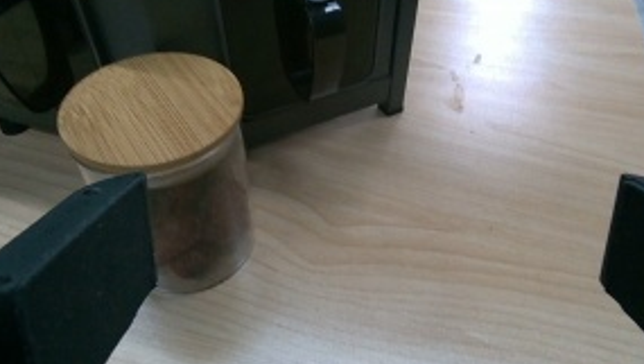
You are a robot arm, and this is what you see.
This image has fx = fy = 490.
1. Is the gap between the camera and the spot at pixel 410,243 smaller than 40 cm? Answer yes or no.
yes
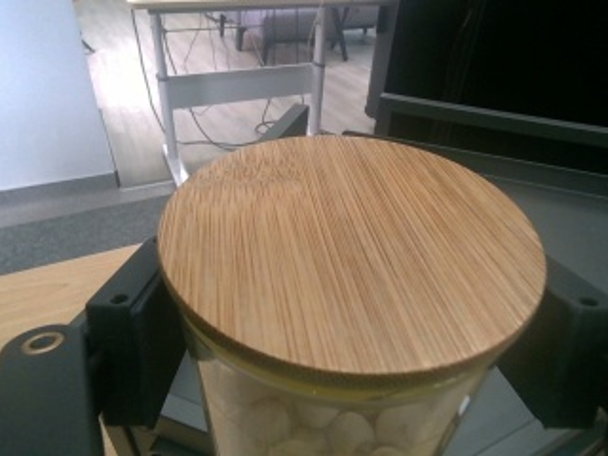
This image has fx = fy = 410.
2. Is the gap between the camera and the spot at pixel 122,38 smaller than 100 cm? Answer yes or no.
no
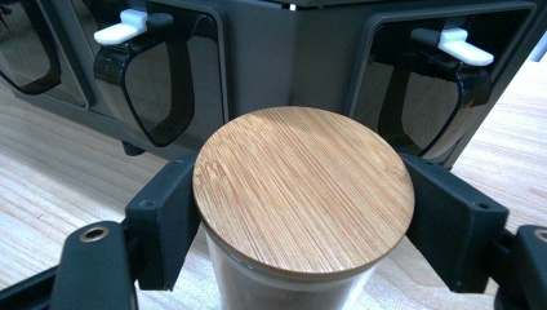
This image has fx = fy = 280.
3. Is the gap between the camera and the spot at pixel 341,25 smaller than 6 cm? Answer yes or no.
no
